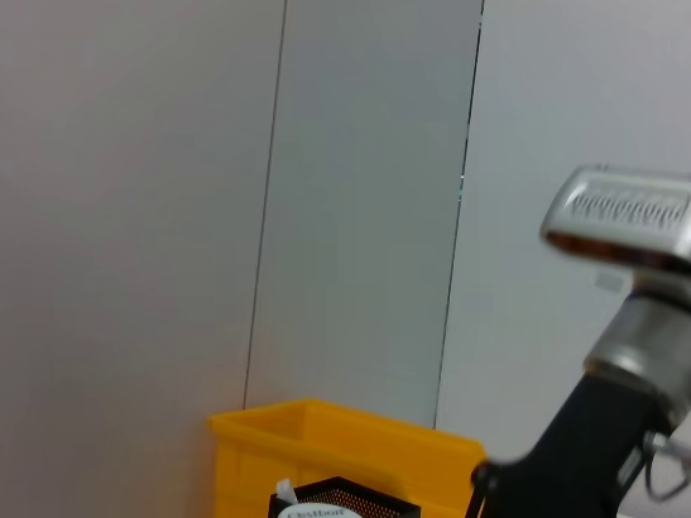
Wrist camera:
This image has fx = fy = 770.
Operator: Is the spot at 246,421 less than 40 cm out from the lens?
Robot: No.
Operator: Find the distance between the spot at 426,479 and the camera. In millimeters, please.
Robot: 666 mm.
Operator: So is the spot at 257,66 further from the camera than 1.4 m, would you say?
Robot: No.
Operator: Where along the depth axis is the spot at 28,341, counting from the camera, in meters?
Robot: 0.491 m.
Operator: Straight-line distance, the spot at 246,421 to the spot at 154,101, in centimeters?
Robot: 27.5 cm.
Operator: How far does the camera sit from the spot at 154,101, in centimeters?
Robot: 55.8 cm.
